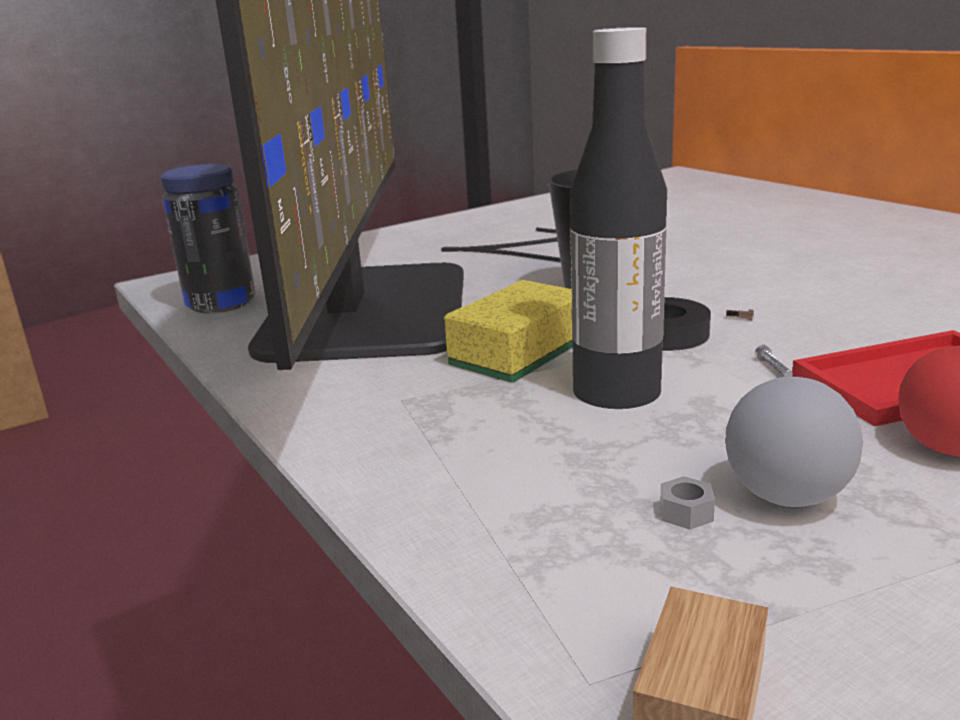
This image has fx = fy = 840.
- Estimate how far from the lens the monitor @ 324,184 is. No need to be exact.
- 22 in
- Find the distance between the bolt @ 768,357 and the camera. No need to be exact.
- 24 in
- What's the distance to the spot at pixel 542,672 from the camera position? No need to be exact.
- 14 in
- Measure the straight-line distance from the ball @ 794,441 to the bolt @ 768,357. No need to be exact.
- 8 in
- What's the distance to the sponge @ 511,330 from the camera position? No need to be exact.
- 23 in
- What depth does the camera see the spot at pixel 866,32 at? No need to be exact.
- 110 in
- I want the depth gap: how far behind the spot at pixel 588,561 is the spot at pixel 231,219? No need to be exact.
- 14 in
